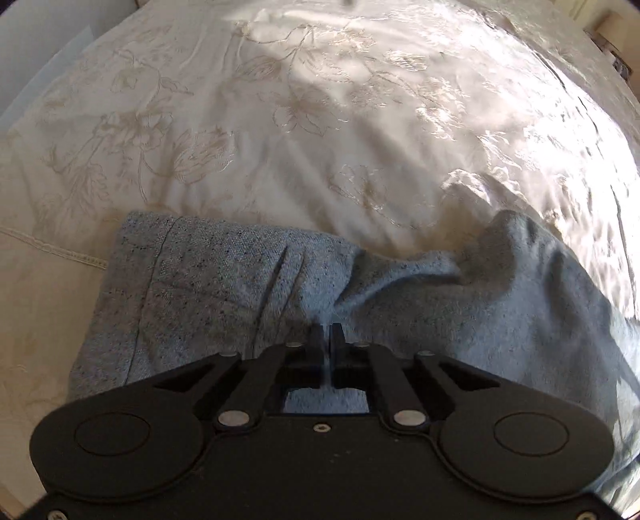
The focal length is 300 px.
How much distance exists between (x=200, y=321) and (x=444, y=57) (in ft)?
1.52

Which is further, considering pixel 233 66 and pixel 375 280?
pixel 233 66

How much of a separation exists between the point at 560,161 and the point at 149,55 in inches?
22.74

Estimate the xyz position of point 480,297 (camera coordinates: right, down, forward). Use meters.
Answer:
(0.093, 0.022, 0.158)

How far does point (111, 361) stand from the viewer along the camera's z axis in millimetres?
140

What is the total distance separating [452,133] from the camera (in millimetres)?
264

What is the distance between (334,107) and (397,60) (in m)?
0.16

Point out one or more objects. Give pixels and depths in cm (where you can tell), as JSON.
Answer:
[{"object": "pale wall", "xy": [48, 40]}, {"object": "cream bedspread", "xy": [320, 120], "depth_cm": 23.9}]

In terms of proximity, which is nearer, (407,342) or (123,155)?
(407,342)

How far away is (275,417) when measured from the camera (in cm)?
6.0

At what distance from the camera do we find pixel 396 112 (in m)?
0.26

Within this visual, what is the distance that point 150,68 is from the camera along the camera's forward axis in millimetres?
264

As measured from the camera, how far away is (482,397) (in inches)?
2.40

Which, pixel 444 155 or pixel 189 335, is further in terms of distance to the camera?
pixel 444 155

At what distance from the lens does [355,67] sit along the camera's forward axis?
281 millimetres

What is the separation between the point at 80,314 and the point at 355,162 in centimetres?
25.1

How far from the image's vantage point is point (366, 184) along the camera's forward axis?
22.3 cm

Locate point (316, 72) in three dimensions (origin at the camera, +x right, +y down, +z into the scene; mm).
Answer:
(-8, -198, 267)
